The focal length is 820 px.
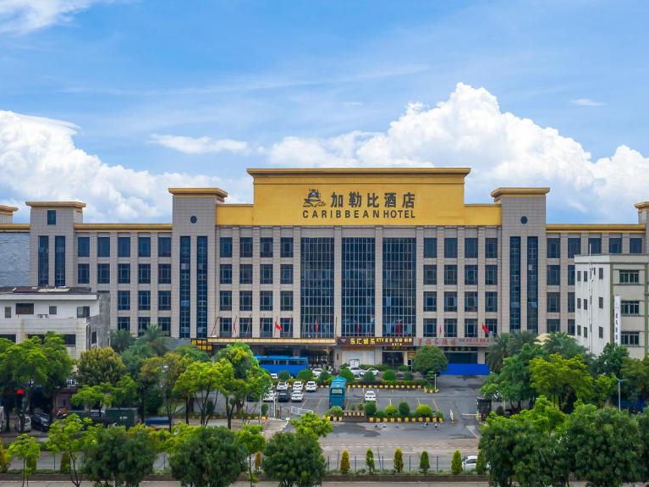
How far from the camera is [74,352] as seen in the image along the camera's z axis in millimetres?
80864

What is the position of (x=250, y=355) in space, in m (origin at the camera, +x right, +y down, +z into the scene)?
(-6.79, 10.21, 75.49)

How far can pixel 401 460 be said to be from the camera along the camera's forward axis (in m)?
54.8

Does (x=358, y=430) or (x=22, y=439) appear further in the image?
(x=358, y=430)

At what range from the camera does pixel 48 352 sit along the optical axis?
2706 inches

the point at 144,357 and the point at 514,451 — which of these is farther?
the point at 144,357

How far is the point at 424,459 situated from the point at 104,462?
21.3m

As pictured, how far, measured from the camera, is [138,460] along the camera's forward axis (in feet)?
145

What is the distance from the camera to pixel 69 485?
54101mm

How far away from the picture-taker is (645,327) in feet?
258

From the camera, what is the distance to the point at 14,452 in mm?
48088

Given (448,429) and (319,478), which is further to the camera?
(448,429)

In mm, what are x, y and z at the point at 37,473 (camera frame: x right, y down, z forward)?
(-19035, 15296, 55492)

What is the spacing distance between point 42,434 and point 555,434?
4450 cm

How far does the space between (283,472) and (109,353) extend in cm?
3301

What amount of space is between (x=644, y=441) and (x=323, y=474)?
57.0 feet

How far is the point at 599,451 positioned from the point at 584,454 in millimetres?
782

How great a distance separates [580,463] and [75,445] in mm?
28436

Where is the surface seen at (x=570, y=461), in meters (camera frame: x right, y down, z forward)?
(13.04, 11.52, 43.01)

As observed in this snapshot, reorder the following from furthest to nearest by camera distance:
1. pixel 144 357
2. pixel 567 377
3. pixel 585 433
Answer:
1. pixel 144 357
2. pixel 567 377
3. pixel 585 433

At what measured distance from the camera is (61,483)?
54.9 meters

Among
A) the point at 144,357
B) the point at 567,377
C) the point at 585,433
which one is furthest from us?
the point at 144,357

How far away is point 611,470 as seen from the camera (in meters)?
41.6
